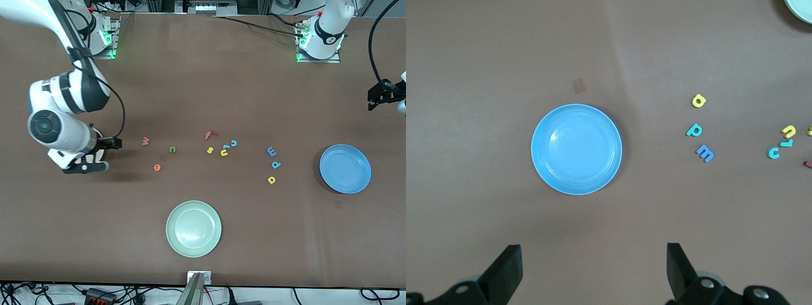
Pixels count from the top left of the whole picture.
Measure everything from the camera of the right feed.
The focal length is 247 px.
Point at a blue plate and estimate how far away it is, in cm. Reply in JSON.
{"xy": [577, 149], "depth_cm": 55.0}
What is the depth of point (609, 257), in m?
0.58
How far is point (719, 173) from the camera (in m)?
0.56
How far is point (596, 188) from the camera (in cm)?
54.7
